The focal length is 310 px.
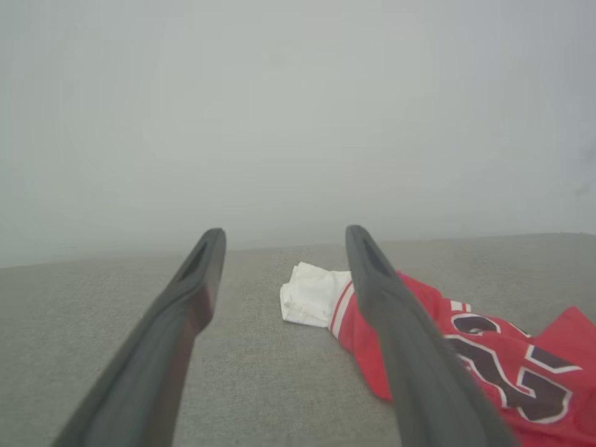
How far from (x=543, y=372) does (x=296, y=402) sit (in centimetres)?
16.9

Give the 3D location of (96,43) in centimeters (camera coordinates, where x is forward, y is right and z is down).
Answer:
(41.9, -28.8, -25.8)

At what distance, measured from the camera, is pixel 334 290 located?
12.10 inches

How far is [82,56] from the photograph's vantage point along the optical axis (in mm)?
423

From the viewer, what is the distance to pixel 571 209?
726mm

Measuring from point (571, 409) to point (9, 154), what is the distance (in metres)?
0.720

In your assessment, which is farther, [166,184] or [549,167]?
[549,167]

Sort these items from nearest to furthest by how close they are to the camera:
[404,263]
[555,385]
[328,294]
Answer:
[555,385] → [328,294] → [404,263]

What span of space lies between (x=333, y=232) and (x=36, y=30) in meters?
0.568

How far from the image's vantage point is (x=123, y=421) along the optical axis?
0.167ft

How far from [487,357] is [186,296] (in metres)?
0.222

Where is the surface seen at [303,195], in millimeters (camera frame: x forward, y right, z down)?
(578, 11, -53)

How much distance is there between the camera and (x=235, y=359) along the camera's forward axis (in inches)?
10.49

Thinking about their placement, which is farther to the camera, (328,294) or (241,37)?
(241,37)

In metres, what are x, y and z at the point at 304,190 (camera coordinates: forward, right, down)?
(0.574, 0.012, -0.061)

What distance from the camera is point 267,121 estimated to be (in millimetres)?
507

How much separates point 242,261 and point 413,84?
0.417 metres

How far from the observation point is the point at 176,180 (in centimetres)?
52.8

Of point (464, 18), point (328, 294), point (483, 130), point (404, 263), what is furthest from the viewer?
point (483, 130)

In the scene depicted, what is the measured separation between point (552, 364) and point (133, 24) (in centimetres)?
59.0

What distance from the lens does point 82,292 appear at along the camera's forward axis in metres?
0.346

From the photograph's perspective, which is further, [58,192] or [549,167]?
[549,167]

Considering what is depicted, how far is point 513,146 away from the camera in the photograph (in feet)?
2.019
